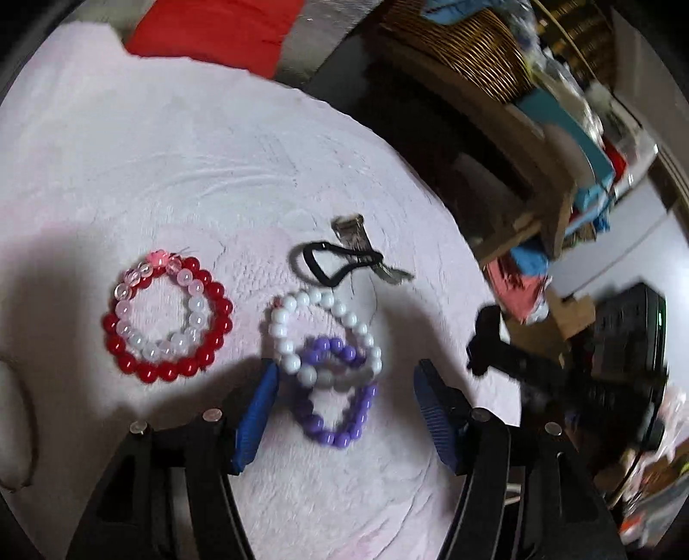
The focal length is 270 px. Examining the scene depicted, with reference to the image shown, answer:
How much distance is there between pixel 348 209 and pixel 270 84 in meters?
0.335

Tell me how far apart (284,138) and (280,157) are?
0.159ft

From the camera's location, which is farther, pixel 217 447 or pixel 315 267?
pixel 315 267

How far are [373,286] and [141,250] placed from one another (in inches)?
6.34

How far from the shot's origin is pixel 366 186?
0.296 m

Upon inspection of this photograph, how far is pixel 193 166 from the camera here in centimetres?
14.8

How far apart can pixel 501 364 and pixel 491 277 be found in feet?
3.173

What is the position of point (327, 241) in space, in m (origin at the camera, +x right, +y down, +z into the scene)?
(-0.011, -0.037, 0.179)

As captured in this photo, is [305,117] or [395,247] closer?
[395,247]

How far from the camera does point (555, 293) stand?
125.6cm

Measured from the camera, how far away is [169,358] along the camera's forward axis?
91 mm

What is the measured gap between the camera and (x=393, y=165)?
1.382ft

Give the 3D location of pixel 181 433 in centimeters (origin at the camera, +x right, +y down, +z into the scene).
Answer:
(-5.3, 4.5, 6.7)

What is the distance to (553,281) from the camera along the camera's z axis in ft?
5.531

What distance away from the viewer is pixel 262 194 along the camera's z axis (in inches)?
6.87

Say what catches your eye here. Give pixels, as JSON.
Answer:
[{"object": "white bracelet", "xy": [321, 336]}, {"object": "purple bracelet", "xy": [339, 413]}, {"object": "wicker basket", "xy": [465, 47]}, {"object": "thin black hair tie", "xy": [327, 264]}, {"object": "red bracelet", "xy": [167, 340]}, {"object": "metal watch", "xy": [365, 245]}]

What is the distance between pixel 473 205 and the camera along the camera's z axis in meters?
0.685

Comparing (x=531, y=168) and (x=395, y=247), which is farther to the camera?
(x=531, y=168)
